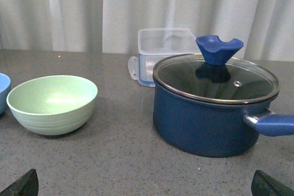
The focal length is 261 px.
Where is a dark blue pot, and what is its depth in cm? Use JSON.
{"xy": [214, 105], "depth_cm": 29.7}
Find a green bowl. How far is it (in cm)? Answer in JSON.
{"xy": [51, 104], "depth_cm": 44.3}
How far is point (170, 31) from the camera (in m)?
0.688
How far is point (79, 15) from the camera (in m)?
0.703
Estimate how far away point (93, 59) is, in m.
0.692
